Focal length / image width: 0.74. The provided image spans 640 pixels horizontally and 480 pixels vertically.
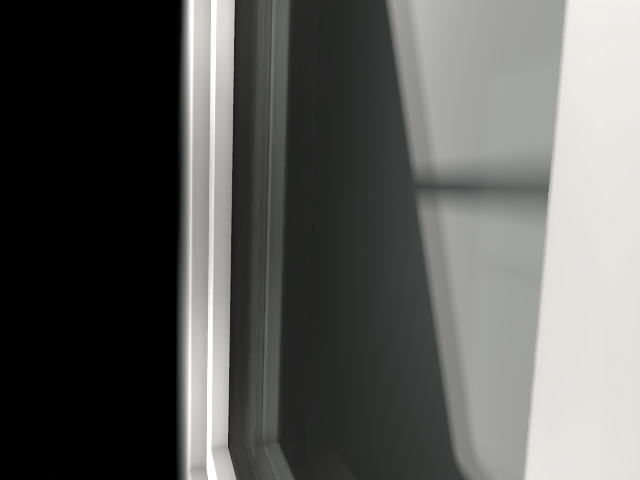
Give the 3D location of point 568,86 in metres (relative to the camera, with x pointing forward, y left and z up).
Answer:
(0.065, -0.033, 0.021)

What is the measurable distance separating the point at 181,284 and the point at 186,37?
1.137ft

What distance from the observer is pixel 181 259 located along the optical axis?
2.377ft

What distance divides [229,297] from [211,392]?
0.104 m

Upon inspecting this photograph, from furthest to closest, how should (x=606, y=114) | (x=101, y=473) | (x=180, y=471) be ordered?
(x=101, y=473) > (x=180, y=471) > (x=606, y=114)

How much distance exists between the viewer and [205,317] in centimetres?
55.2

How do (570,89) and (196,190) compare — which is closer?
(570,89)

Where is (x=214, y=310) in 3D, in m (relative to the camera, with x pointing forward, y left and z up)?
(0.504, 0.110, -0.074)

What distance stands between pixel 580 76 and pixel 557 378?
4.1 cm

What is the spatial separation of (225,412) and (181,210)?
32.4 centimetres

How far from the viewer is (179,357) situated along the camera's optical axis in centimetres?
80.1

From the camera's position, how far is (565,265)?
6.5 centimetres

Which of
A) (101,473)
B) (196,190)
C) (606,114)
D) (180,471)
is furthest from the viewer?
(101,473)

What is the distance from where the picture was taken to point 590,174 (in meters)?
0.061

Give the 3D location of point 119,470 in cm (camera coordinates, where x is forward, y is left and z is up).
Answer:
(221.0, 92.1, -105.9)

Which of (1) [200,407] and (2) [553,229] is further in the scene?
(1) [200,407]

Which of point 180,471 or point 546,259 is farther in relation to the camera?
point 180,471

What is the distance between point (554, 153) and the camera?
67mm

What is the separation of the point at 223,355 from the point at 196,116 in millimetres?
259

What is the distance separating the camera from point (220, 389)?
1.693ft

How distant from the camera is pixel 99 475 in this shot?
7.112 ft

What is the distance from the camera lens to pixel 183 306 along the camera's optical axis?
2.190ft
